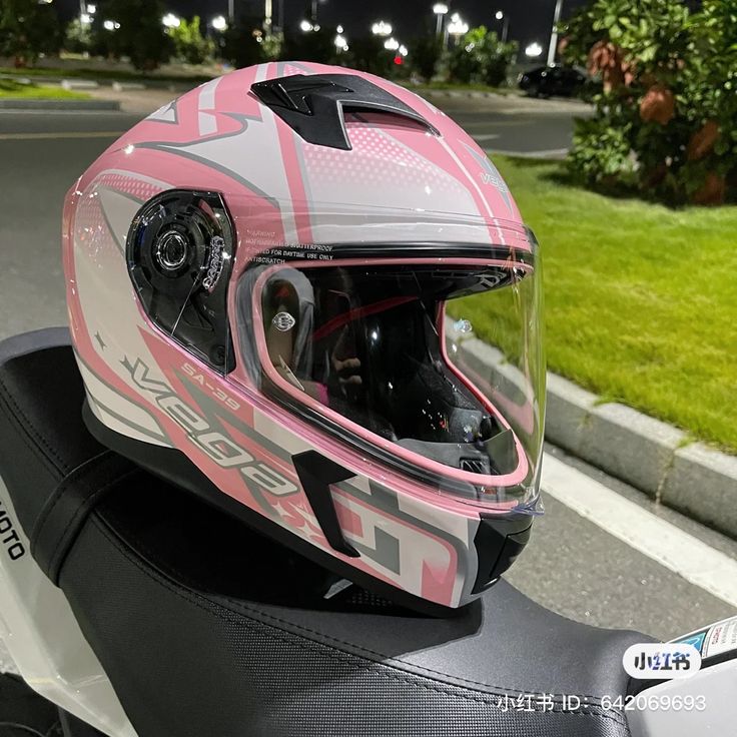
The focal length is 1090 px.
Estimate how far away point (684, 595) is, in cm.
87.2
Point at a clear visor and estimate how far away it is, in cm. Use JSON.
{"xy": [410, 364], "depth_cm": 66.9}
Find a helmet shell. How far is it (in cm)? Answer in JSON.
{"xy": [231, 403], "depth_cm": 58.7}
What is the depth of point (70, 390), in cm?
70.9
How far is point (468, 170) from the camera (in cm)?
59.6
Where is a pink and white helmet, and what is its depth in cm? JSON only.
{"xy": [319, 323], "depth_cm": 59.7}
